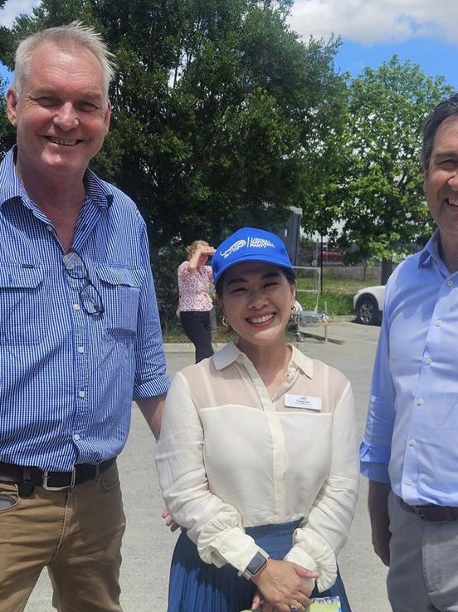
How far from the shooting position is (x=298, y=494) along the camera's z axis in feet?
6.58

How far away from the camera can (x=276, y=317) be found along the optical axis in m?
2.13

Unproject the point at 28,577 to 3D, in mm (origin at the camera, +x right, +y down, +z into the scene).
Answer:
(-648, 877, 2180)

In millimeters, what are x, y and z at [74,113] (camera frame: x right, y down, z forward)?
(-505, -628, 2155)

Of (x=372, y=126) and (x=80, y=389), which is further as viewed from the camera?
(x=372, y=126)

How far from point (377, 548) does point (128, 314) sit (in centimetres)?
129

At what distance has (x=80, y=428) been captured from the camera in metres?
2.14

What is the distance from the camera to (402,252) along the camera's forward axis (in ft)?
86.8

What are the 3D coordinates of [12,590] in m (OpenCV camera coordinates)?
(-0.68, 0.89, 2.12)

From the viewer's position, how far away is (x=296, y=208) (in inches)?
681

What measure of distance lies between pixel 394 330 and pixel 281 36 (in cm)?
1268

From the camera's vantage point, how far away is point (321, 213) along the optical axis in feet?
91.1

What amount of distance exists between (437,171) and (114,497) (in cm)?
158

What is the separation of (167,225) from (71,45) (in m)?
12.3

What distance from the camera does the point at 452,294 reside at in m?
2.07

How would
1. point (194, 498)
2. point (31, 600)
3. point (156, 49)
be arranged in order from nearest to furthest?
point (194, 498) < point (31, 600) < point (156, 49)

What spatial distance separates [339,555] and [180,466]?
2.63 meters

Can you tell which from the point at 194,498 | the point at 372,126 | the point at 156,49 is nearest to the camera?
the point at 194,498

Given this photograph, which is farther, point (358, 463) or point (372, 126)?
point (372, 126)

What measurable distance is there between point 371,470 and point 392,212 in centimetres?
2575

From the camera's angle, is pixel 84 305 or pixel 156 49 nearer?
pixel 84 305

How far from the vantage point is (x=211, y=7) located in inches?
520

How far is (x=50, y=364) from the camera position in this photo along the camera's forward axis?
2089mm
